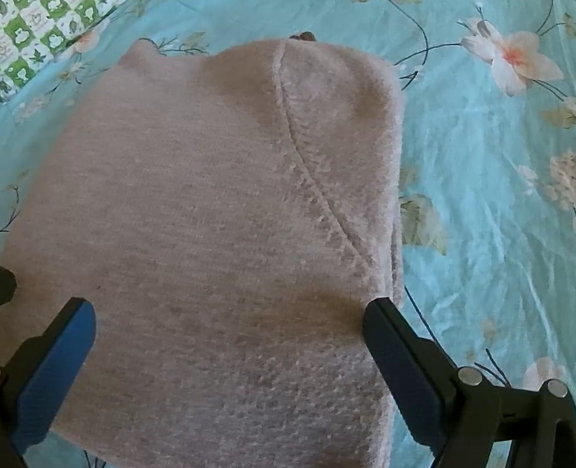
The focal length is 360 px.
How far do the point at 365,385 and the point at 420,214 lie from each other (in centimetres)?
11.4

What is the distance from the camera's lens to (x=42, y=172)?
176 millimetres

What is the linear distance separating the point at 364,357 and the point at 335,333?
1.4cm

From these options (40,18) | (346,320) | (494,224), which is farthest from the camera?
(40,18)

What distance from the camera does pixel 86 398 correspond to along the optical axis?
0.124 m

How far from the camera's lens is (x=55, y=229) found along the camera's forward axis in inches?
6.07

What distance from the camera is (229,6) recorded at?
35.3 centimetres

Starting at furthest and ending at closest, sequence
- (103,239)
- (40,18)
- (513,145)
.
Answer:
(40,18)
(513,145)
(103,239)

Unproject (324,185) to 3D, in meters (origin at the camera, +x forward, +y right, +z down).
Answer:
(0.156, 0.016, -0.021)

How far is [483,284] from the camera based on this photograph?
172mm

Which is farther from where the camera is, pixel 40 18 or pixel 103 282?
pixel 40 18

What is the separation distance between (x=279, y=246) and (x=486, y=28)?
13.09 inches

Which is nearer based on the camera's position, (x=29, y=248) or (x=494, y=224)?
(x=29, y=248)

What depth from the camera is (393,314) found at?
10.2 cm

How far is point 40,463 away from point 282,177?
216 mm

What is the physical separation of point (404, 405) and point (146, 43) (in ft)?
1.074

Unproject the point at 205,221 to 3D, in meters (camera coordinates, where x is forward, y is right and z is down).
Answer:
(0.149, -0.035, -0.005)

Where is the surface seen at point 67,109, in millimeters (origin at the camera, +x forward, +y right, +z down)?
(323, -241, -137)

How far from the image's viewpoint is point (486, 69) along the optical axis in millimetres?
259

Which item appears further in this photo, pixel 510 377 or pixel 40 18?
pixel 40 18

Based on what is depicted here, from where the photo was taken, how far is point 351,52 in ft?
0.677

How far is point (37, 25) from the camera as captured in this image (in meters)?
0.352
